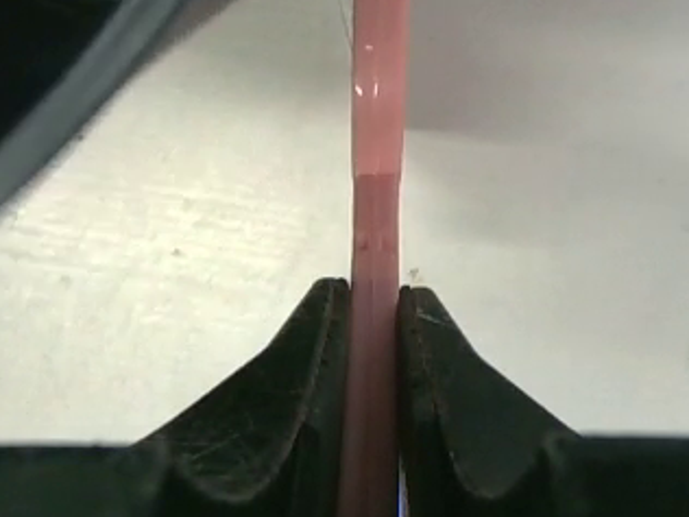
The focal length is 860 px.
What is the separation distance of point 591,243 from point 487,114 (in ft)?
0.200

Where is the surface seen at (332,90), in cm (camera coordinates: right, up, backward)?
(-0.4, 5.8, -29.3)

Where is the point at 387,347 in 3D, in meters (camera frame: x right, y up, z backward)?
(0.006, -0.013, -0.124)

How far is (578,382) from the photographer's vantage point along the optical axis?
12.82 inches

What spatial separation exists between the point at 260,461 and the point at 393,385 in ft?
0.152

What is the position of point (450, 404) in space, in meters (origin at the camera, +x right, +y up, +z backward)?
(0.011, -0.015, -0.091)

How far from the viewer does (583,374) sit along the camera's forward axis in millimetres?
324

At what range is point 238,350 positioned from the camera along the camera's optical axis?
0.330 m

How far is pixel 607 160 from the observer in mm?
295

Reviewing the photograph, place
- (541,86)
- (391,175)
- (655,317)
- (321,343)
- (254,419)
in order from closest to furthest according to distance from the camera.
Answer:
(254,419) → (321,343) → (391,175) → (541,86) → (655,317)

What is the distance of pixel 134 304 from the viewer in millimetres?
327

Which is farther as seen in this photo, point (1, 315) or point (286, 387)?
point (1, 315)

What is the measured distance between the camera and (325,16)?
284 millimetres

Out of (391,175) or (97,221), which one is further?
(97,221)

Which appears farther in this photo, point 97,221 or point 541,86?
point 97,221

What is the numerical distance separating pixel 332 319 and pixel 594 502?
0.090 meters

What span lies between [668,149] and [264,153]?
5.56 inches

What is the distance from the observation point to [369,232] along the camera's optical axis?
0.437ft

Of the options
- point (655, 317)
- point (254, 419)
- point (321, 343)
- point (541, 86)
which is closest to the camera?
point (254, 419)

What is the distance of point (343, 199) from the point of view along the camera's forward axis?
0.306 meters

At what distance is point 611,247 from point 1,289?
22.6 centimetres

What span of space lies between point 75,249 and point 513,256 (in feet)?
0.526

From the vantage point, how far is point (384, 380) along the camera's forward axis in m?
0.120
